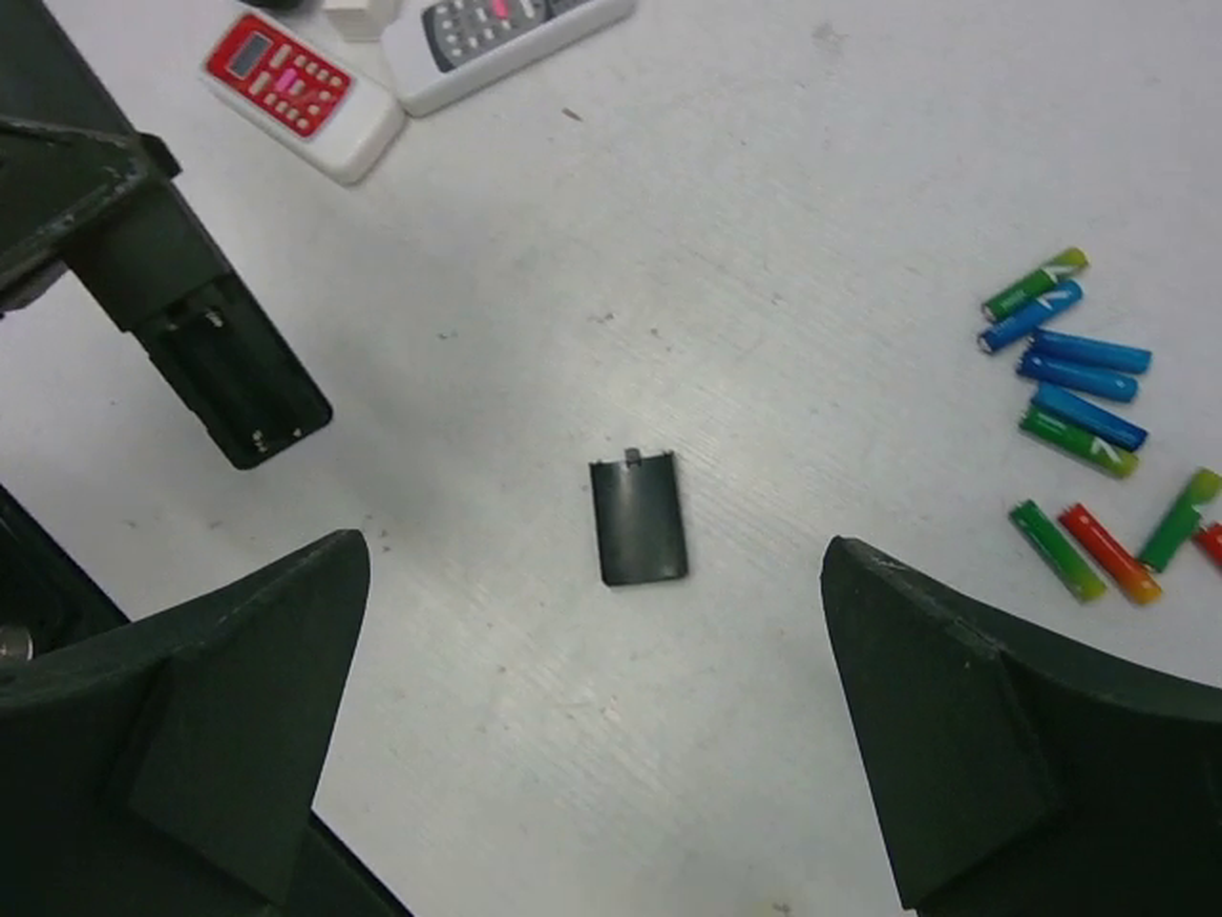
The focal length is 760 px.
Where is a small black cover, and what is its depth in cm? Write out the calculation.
Position in the image: (634, 522)
Edges: (631, 449), (646, 584)
Size in the image = sqrt((646 - 631)^2 + (584 - 449)^2) = 136 px
Actual size ≈ 6.0 cm
Depth = focal length * actual size / size in the image = 760 * 6.0 / 136 = 33.5 cm
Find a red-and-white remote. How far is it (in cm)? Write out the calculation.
Position in the image: (298, 86)
Edges: (273, 135), (327, 58)
Size in the image = sqrt((327 - 273)^2 + (135 - 58)^2) = 94 px
Actual size ≈ 5.1 cm
Depth = focal length * actual size / size in the image = 760 * 5.1 / 94 = 41.2 cm
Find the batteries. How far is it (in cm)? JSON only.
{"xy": [1079, 409], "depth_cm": 29.3}
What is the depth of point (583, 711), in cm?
32.5
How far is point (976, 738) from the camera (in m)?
0.088
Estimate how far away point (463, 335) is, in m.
0.373
